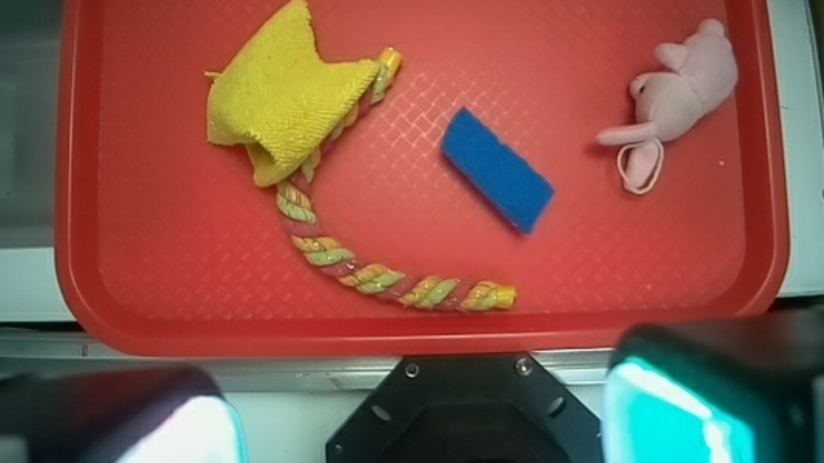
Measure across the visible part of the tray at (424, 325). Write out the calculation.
Actual size ≈ 39.9 cm
Edge pixels: (60, 101), (775, 101)
Size in pixels = 775 - 60 = 715 px
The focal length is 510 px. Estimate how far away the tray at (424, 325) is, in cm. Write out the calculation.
Distance = focal length × actual size / size in pixels = 510 × 39.9 / 715 = 28.5 cm
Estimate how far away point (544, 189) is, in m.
0.268
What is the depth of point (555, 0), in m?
0.293
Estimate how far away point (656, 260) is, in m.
0.287
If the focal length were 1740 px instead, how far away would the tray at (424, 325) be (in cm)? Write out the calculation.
Distance = focal length × actual size / size in pixels = 1740 × 39.9 / 715 = 97.1 cm
